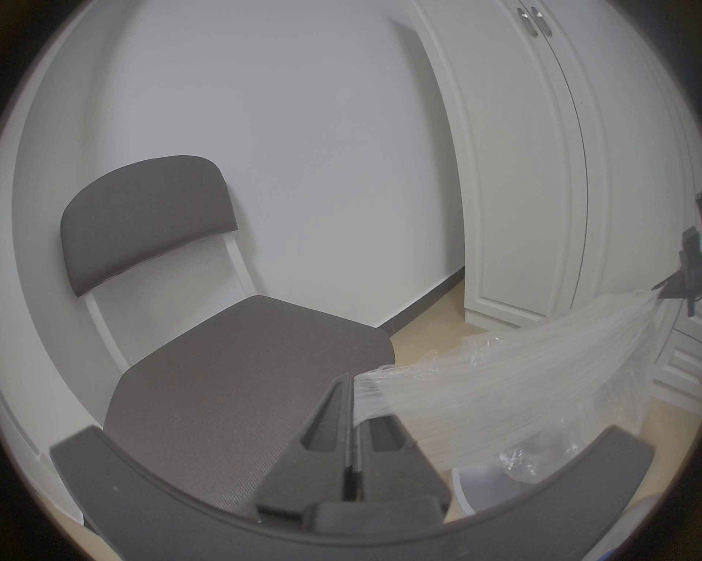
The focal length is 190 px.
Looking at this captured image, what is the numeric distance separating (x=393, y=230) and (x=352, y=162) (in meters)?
0.291

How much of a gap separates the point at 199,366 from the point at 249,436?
154mm

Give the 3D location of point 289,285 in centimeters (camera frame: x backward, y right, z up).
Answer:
(-53.5, -18.0, -1.2)

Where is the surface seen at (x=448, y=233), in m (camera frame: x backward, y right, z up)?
(-0.913, 0.512, 0.250)

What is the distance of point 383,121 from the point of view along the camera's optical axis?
57.1 cm

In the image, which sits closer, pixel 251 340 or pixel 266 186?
pixel 251 340

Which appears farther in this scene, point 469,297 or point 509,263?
point 469,297

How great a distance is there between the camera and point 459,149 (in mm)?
489

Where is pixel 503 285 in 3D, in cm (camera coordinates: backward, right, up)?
(-55.4, 53.6, -1.6)

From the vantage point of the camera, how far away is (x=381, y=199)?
2.106 ft

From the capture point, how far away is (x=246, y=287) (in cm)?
41.8

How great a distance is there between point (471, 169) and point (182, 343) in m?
0.867

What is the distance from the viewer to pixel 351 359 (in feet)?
0.566

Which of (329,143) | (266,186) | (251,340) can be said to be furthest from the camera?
(329,143)

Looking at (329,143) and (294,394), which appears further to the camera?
(329,143)

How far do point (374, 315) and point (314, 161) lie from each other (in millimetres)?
589

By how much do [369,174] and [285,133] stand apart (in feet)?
0.988

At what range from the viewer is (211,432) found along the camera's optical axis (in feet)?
0.353

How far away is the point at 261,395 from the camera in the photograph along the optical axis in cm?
14.5

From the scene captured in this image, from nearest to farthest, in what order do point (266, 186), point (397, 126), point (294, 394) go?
point (294, 394), point (266, 186), point (397, 126)

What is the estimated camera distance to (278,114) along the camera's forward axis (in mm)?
397

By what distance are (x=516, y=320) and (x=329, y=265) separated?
69.7 cm

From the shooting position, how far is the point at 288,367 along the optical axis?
176 millimetres
